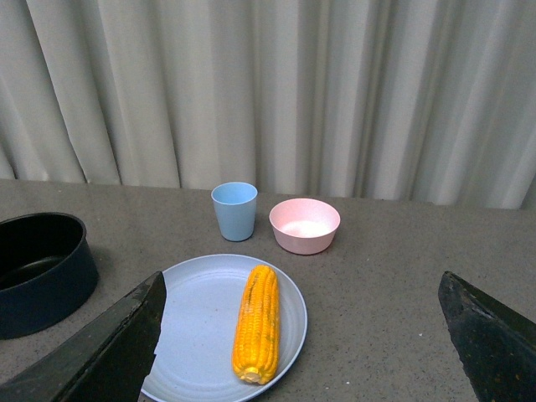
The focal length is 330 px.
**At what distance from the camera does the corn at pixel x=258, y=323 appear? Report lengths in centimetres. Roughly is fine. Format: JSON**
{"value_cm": 37}

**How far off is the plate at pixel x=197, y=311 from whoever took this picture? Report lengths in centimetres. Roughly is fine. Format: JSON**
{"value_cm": 44}

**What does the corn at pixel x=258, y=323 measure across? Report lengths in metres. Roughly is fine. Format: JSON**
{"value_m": 0.05}

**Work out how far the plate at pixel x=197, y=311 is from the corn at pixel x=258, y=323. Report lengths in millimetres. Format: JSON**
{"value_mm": 108}

